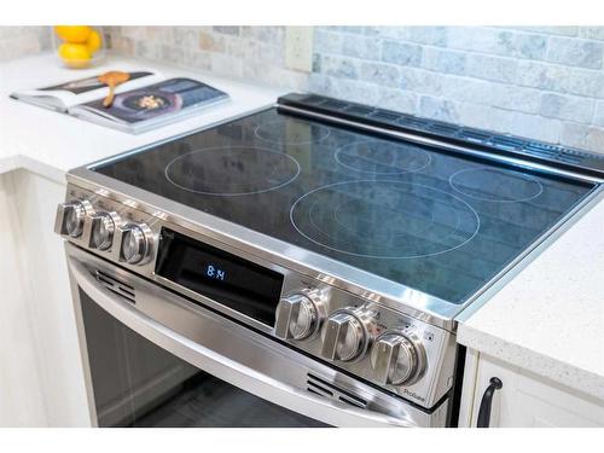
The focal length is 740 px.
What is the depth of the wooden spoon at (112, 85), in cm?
172.8
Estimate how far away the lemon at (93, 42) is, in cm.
191.1
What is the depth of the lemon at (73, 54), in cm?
188.4
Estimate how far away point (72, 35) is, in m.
1.873
